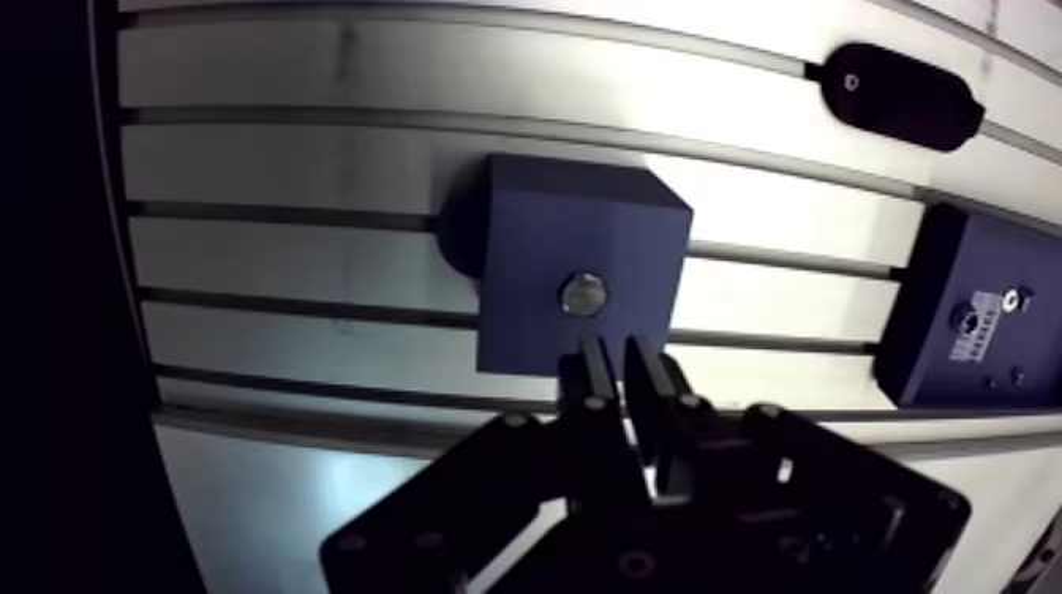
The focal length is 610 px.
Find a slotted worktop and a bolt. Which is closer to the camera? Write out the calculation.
Slotted worktop: at (301, 166), depth ≈ 27.2 cm
Bolt: at (582, 291), depth ≈ 22.4 cm
Comparison: 22.4 < 27.2
Answer: bolt
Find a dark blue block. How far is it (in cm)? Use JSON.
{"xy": [530, 259], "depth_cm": 22.0}
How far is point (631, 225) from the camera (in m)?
0.216
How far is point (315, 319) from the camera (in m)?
0.308
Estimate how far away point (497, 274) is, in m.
0.222
